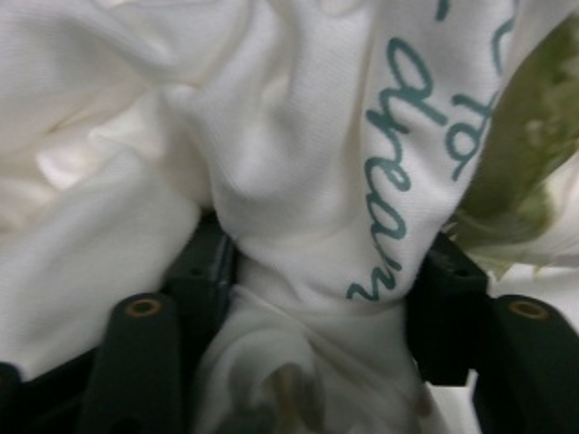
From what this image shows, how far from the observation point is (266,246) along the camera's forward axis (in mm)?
85

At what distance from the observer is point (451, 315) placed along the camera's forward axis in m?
0.074

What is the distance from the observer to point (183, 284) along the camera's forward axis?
7.5 centimetres

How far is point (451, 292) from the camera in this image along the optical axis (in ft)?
0.240
